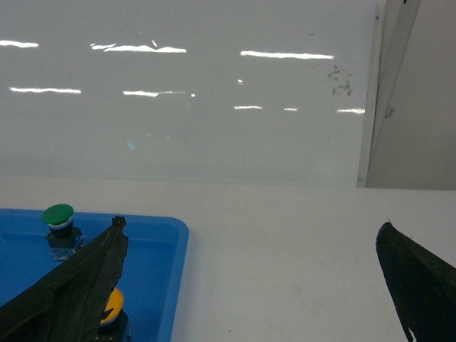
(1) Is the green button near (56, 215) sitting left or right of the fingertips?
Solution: Left.
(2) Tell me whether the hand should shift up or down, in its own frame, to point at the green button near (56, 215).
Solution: Down.
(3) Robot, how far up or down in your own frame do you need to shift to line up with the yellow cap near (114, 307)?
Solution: Down by 188 millimeters.
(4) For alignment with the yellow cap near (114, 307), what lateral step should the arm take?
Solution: Left by 113 millimeters.
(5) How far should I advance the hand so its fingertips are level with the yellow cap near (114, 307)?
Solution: Approximately 102 millimeters.
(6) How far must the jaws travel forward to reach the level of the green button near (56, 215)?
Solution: Approximately 229 millimeters.
